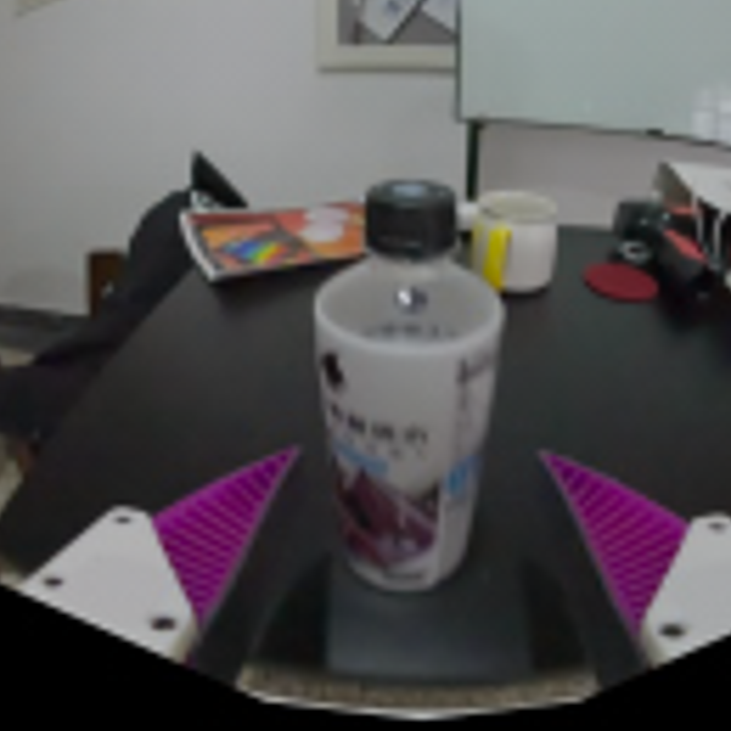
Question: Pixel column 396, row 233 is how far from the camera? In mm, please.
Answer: 146 mm or so.

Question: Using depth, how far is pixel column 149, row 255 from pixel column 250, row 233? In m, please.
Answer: The distance is about 0.240 m.

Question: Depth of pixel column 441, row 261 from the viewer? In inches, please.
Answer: I'd estimate 6.1 in.

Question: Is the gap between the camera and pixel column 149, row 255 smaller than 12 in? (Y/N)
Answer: N

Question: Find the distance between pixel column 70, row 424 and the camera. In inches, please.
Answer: Roughly 12.9 in from the viewpoint.

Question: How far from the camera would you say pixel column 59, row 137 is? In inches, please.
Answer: Close to 54.7 in.

